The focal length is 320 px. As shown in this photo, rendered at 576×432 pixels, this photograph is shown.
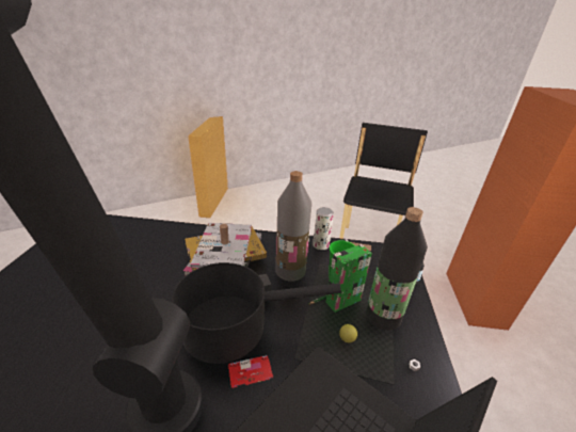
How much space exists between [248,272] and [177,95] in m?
2.157

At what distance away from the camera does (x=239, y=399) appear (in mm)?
620

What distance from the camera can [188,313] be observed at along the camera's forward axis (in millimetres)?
780

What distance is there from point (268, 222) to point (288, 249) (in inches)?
71.15

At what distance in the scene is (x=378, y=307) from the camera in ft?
2.466

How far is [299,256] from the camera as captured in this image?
2.824ft

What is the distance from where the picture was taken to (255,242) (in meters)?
0.987

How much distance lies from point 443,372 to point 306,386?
0.301m

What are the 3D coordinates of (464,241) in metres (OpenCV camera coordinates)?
(1.082, 0.158, 1.981)

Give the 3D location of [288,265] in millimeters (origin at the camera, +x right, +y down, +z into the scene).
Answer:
(1, 134, 872)

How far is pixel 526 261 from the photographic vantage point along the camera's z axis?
1557mm

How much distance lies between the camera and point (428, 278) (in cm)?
214.7

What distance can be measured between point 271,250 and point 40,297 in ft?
2.058

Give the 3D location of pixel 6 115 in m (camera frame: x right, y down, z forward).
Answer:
(-0.249, -0.089, 0.283)

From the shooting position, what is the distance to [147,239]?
1.037 metres

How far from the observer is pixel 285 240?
0.833 metres

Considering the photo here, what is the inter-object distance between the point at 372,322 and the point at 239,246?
42.2 centimetres

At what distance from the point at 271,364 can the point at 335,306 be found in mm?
214
